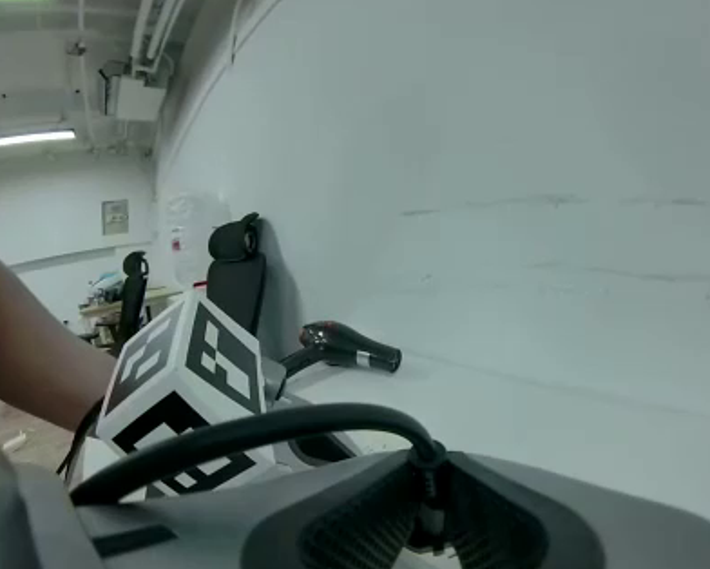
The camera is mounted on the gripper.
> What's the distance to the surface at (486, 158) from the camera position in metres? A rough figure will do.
0.42m.
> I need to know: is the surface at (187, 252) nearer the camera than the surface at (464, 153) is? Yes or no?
No.
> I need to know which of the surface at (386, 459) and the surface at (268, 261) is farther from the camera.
The surface at (268, 261).
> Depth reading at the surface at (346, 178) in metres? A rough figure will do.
0.69m.
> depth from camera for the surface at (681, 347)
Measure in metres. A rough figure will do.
0.20m.
